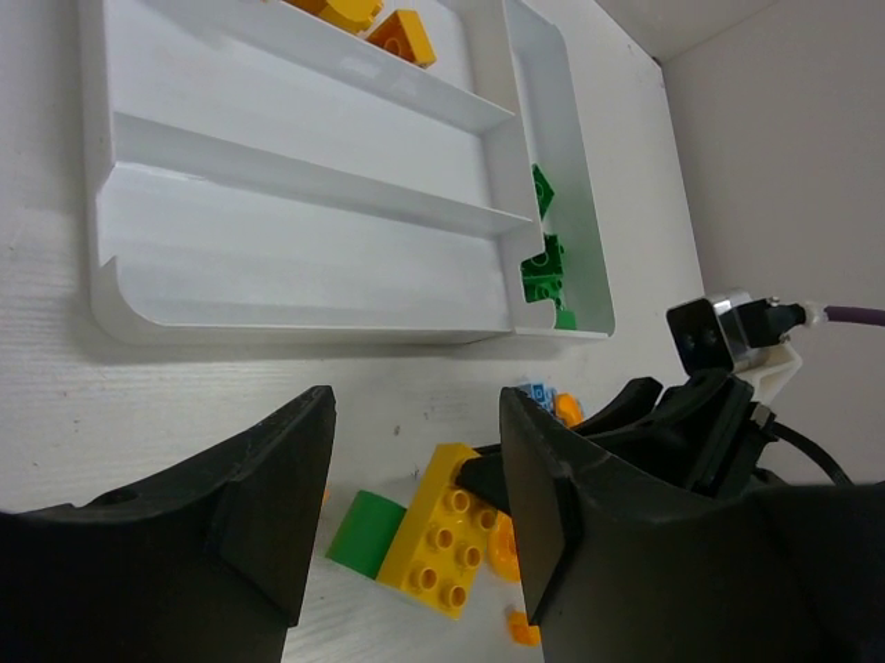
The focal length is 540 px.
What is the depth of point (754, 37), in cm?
73.6
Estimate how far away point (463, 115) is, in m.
0.372
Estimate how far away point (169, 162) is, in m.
0.227
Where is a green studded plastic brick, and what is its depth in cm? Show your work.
Pixel: (374, 518)
Edge pixels: (350, 567), (383, 497)
Size in the image = sqrt((383 - 350)^2 + (567 - 497)^2) = 77 px
Real size ≈ 3.1 cm
Distance = focal length * real size / size in the image = 540 * 3.1 / 77 = 21.7 cm
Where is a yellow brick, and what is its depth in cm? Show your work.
Pixel: (437, 549)
Edge pixels: (409, 508), (485, 544)
Size in the image = sqrt((485 - 409)^2 + (544 - 508)^2) = 84 px
Real size ≈ 3.6 cm
Distance = focal length * real size / size in the image = 540 * 3.6 / 84 = 23.1 cm
